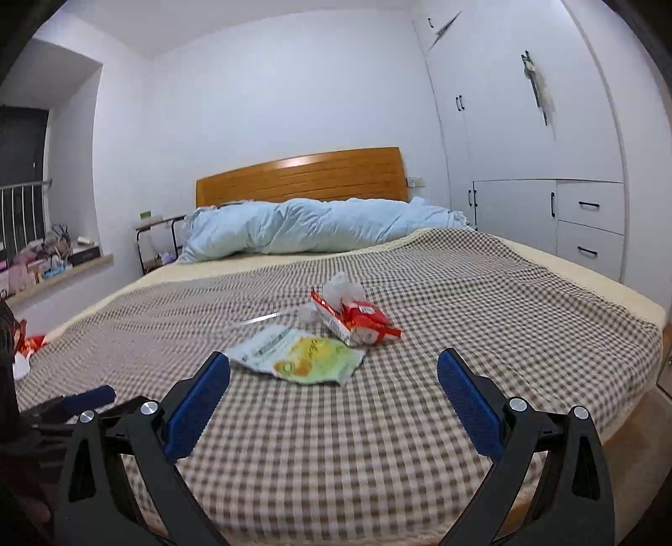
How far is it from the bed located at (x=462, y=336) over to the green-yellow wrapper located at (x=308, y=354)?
~8.6 in
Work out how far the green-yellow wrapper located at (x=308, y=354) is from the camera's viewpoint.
~13.2 in
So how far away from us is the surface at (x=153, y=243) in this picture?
~69.9 in
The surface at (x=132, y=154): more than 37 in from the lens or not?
Yes
